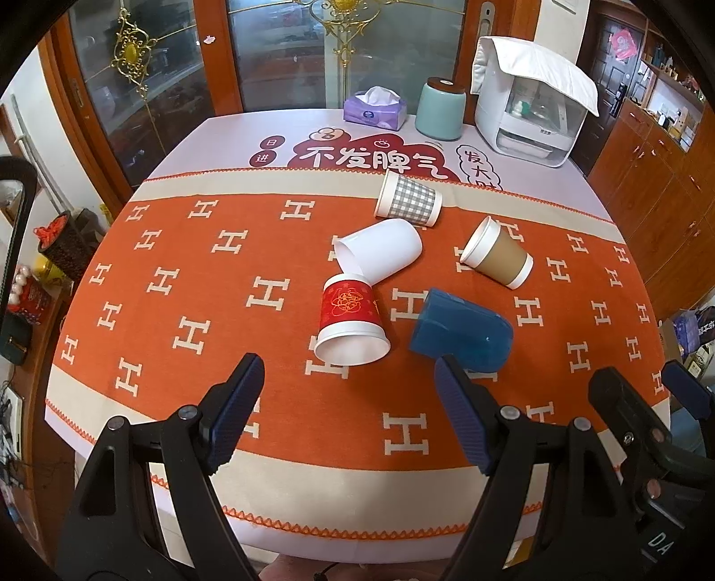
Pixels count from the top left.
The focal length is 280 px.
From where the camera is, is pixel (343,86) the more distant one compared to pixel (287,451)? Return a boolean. true
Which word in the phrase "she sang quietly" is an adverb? The adverb is "quietly".
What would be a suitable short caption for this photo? Tipped-over cups on an orange tablecloth in a home.
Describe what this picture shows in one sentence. Several cups lie on their sides on a table with an orange patterned cloth, seen from above between black gripper arms, with glass doors and a few household items in the background.
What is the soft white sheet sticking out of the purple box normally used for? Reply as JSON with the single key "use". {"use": "wiping hands, faces or small spills"}
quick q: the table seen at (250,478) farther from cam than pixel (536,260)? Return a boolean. false
